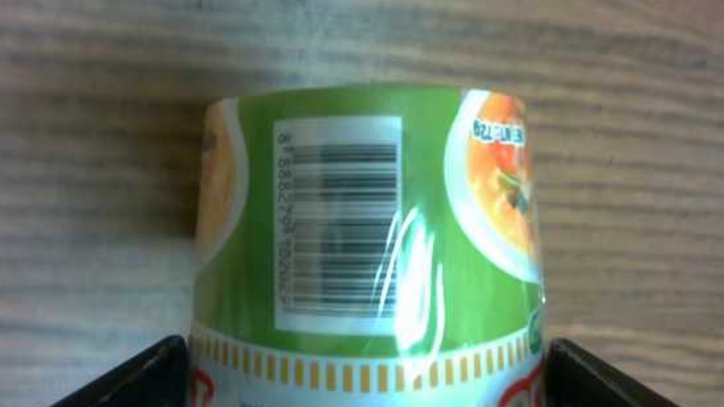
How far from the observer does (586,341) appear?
0.600ft

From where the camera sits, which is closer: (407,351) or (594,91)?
(407,351)

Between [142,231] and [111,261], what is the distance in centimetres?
1.2

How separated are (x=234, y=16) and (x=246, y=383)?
96 mm

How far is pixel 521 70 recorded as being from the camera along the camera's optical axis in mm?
147

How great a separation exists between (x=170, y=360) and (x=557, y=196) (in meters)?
0.14

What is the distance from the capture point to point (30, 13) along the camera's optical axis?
10.4 centimetres

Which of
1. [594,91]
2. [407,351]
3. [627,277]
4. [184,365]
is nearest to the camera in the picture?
[407,351]

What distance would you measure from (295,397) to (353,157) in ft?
0.12

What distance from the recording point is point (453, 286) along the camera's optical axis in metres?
0.07

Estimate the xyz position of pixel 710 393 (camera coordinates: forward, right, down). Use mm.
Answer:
(217, 180, 98)

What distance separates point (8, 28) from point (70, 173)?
3.7 centimetres

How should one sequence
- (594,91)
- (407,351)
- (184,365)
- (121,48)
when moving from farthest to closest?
(594,91) → (121,48) → (184,365) → (407,351)

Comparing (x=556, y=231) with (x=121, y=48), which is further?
(x=556, y=231)

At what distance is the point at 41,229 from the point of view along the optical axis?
0.11 meters

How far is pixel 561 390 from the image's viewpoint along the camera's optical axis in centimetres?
8.3

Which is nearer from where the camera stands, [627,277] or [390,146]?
[390,146]

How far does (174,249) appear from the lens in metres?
0.12

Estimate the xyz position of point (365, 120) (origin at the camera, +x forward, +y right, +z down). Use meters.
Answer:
(0.063, 0.001, -0.012)

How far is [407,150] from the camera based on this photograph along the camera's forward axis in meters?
0.06

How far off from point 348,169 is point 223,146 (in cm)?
2.4

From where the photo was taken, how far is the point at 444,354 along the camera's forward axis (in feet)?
0.21

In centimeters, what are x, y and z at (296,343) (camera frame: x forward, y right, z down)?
(6.3, -1.0, 2.0)
